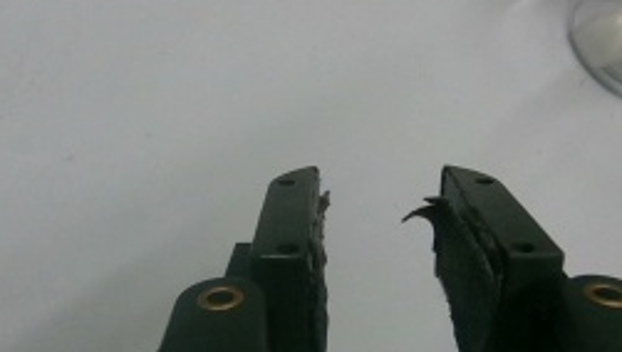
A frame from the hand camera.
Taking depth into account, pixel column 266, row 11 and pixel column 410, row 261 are 13 cm apart.
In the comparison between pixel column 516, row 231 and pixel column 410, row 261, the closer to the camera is pixel column 516, row 231.
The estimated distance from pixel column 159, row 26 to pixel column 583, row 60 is 21 cm.
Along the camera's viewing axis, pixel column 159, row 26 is 24 cm out.
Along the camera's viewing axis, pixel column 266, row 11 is 25 cm out.
